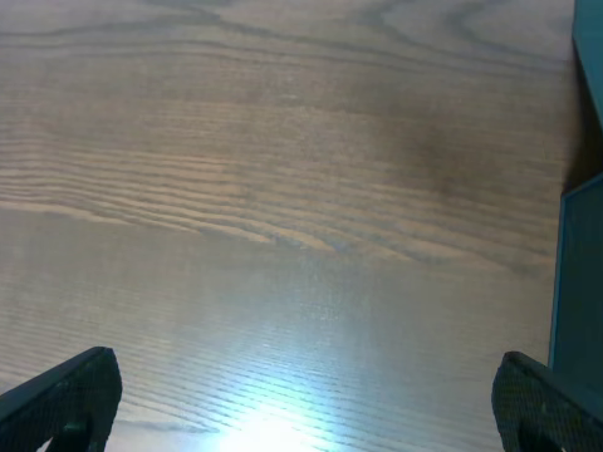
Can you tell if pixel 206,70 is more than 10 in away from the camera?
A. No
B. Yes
B. Yes
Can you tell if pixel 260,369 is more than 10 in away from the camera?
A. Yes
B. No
A. Yes
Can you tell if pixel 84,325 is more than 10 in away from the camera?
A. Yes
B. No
A. Yes
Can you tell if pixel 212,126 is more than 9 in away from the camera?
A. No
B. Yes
B. Yes
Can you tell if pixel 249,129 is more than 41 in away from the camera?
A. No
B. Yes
A. No
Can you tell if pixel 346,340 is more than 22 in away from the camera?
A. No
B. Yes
A. No
